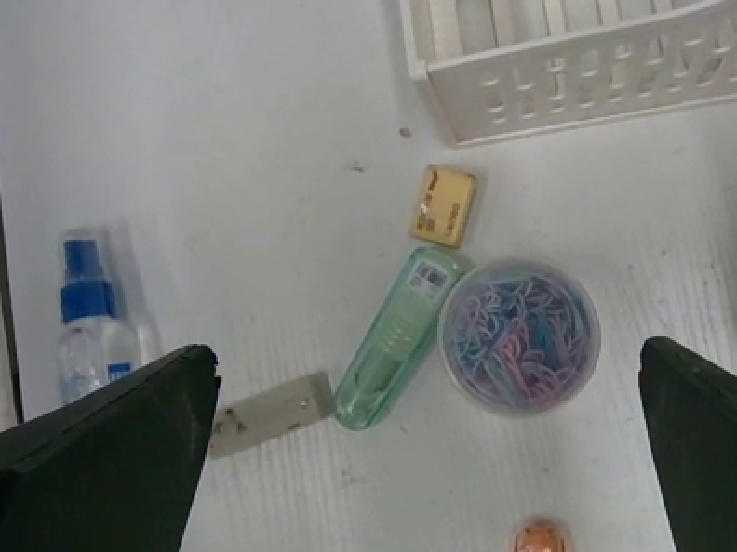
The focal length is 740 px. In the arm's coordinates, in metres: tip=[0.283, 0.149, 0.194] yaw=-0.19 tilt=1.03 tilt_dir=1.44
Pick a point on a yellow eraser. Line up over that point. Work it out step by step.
Yellow eraser: at (445, 196)
Spot straight below the gripper: (478, 367)
Offset right in the picture ≈ -0.015 m
Offset up in the picture ≈ 0.074 m
Picture right, in the arm's axes = (cos(yaw), sin(yaw)) = (cos(-0.19), sin(-0.19)) = (0.982, -0.189)
Picture up, in the arm's axes = (-sin(yaw), cos(yaw)) = (0.189, 0.982)
Move = offset right × picture right + offset up × picture up = -0.015 × (0.982, -0.189) + 0.074 × (0.189, 0.982) = (-0.001, 0.076) m
Goal = tip + move = (0.283, 0.149) + (-0.001, 0.076) = (0.282, 0.225) m
Length of the move = √((-0.001)² + 0.076²) = 0.076 m
Already lined up (within 0.02 m)? 0.076 ≥ 0.02, so no
